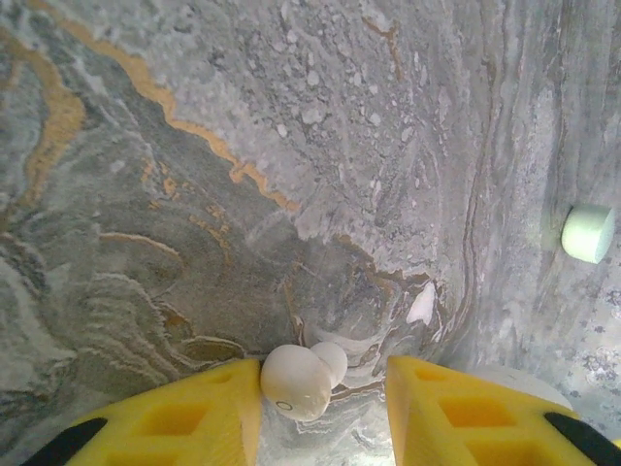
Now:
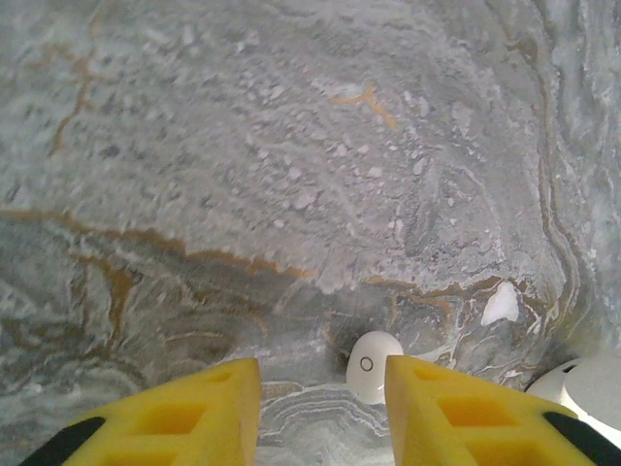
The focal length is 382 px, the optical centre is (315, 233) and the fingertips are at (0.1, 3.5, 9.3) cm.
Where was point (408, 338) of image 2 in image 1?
[353, 318]
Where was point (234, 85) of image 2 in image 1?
out of view
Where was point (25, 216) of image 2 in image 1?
out of view
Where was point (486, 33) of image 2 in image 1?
[474, 38]
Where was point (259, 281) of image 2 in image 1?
[241, 193]
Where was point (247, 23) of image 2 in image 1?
out of view
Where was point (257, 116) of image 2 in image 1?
out of view
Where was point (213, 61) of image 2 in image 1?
out of view
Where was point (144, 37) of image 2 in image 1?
out of view
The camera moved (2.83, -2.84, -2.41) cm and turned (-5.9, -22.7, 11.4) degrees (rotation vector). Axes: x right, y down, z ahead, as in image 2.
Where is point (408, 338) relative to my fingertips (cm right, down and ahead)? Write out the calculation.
In image 1: (353, 318)
Lens distortion: small
With the camera's turn undone = (353, 318) rotated by (5.9, 22.7, -11.4) degrees = (533, 259)
Parallax in x = 533 - 408 = 125 px
Pixels from centre = 533 - 315 = 218 px
Depth = (focal length * move right - pixels from centre * move ahead) / parallax = (382 * 2.83 - 218 * (-2.41)) / 125 = (1081.06 - (-525.38)) / 125 = 1606.44 / 125 = 12.9 cm
Right of the camera = (x - centre x) * depth / focal length = (408 - 315) * 12.9 / 382 = 3.1 cm
Down from the camera = (y - centre y) * depth / focal length = (338 - 233) * 12.9 / 382 = 3.5 cm
From the fingertips = (right, down, depth) - fingertips = (3.1, 3.5, 12.9) - (0.1, 3.5, 9.3) = (3.0, 0.0, 3.6) cm
If I closed now, would that point be between the fingertips? no
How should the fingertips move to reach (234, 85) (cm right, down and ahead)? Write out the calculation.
In image 1: out of view, so can't triangulate
Depth: about 8.6 cm
Right of the camera = (x - centre x) * depth / focal length = (234 - 315) * 8.6 / 382 = -1.8 cm
Down from the camera = (y - centre y) * depth / focal length = (85 - 233) * 8.6 / 382 = -3.3 cm
From the fingertips = (right, down, depth) - fingertips = (-1.8, -3.3, 8.6) - (0.1, 3.5, 9.3) = (-1.9, -6.8, -0.7) cm
If I closed now, would that point be between the fingertips? no
